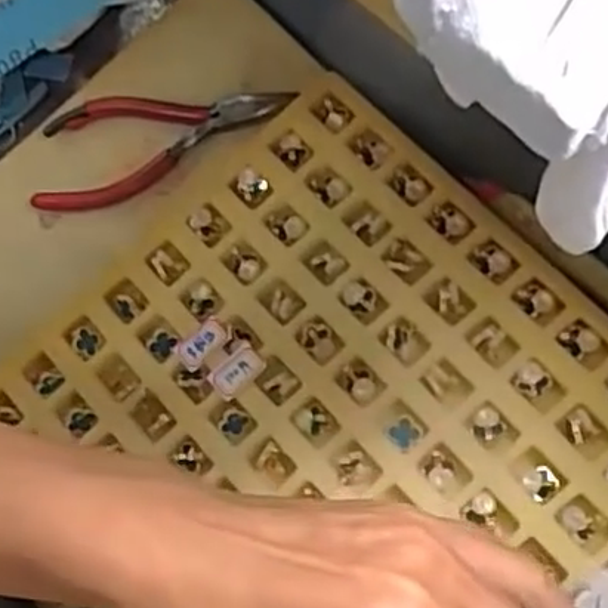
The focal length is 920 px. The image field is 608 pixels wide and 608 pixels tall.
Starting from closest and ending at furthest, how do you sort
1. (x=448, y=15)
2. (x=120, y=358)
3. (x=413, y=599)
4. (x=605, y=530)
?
(x=448, y=15), (x=413, y=599), (x=605, y=530), (x=120, y=358)

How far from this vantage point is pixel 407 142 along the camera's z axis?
0.418 meters

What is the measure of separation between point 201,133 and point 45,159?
81 millimetres

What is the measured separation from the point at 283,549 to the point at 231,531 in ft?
0.058

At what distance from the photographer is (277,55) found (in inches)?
17.84

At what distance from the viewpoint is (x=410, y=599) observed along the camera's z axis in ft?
0.858

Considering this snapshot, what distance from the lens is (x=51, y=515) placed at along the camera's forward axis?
282 millimetres

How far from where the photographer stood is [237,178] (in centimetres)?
42.1

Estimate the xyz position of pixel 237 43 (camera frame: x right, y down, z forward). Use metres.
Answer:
(-0.033, -0.126, 0.460)

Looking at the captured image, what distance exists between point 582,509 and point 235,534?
0.485 ft

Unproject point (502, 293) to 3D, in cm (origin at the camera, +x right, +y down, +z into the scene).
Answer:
(8.2, -0.4, 39.0)

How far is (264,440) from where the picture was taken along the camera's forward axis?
0.387m

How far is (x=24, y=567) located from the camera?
281 millimetres

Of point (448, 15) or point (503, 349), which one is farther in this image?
point (503, 349)

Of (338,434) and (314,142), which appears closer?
(338,434)

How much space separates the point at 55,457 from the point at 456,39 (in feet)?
0.600

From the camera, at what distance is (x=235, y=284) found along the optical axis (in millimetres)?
413

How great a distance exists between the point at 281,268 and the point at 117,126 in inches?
4.60

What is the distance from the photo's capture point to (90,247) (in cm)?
43.9

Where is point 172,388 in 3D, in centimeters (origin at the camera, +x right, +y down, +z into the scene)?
(-5.8, 3.7, 39.9)

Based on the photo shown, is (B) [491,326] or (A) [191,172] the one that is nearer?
(B) [491,326]

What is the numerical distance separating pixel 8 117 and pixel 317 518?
0.298 m

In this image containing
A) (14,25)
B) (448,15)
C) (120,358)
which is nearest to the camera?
(448,15)
